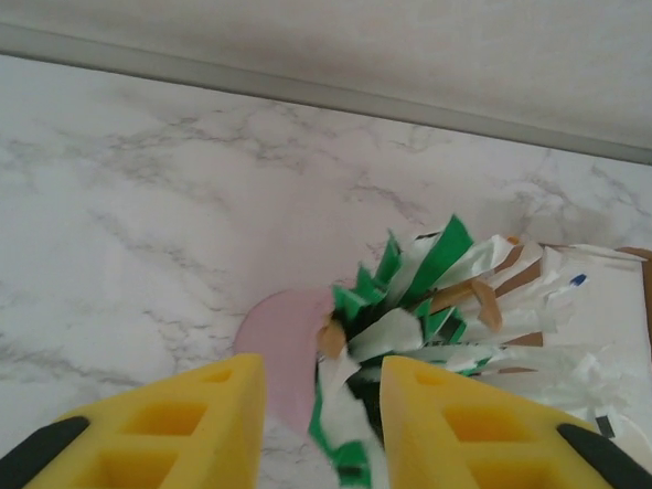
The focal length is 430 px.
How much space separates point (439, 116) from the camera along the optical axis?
1.531ft

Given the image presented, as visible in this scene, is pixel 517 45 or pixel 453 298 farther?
pixel 517 45

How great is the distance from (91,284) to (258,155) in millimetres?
166

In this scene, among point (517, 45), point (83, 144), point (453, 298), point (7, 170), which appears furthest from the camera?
point (517, 45)

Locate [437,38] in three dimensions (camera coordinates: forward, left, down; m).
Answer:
(0.350, -0.091, -0.168)

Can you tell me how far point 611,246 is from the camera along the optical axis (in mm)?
555

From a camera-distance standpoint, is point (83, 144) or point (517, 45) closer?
point (83, 144)

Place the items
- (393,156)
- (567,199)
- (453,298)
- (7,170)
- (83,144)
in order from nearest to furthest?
(453,298)
(7,170)
(83,144)
(393,156)
(567,199)

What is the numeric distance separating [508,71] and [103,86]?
35.6 centimetres

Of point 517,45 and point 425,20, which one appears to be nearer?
point 425,20

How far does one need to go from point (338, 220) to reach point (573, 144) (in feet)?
1.198

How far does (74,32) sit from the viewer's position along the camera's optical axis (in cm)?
31.9

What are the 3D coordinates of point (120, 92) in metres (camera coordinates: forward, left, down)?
(0.330, 0.160, -0.118)

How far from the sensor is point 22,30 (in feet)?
1.010

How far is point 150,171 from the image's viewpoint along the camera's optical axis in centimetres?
33.1

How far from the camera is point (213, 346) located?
0.332 meters

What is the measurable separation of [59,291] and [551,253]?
12.03 inches

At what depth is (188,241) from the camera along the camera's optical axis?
0.335 m

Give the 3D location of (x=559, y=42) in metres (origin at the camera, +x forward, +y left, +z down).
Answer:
(0.361, -0.197, -0.170)

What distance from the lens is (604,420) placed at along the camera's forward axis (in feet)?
0.600

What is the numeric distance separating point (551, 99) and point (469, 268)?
1.285 feet

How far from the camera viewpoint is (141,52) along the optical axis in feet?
1.123

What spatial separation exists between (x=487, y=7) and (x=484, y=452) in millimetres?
340
